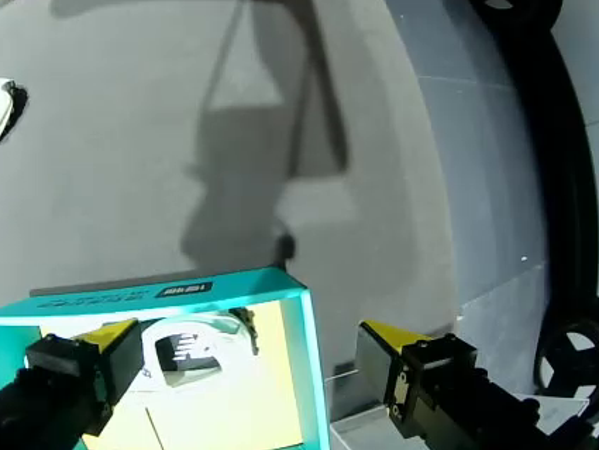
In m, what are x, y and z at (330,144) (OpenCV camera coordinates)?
(0.043, -0.108, 0.392)

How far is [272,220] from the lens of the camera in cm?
37.3

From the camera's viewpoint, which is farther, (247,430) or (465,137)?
(465,137)

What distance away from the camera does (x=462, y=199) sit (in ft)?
4.520

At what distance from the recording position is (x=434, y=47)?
54.15 inches

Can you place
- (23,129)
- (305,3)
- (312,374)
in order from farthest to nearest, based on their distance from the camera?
(305,3) → (23,129) → (312,374)

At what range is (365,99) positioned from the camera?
0.407 metres

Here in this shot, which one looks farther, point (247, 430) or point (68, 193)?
point (247, 430)

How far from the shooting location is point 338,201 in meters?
0.393

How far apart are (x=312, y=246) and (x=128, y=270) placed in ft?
0.780

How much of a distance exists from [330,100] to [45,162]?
42.0cm

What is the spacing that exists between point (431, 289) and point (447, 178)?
3.672 ft

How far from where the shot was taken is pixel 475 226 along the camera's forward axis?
1.399 m

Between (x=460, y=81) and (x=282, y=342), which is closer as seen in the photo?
(x=282, y=342)

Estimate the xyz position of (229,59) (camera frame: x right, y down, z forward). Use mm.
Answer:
(-93, -230, 363)

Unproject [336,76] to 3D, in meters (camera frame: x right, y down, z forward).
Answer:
(0.058, -0.215, 0.397)

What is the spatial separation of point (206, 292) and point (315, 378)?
12.6 cm

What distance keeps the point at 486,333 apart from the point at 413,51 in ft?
5.366

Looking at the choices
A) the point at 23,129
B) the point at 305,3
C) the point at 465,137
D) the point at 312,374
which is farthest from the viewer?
the point at 465,137

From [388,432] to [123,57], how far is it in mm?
651

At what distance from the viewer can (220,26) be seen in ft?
1.182

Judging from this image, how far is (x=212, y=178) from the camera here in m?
0.357

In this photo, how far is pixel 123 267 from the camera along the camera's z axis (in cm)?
32.8
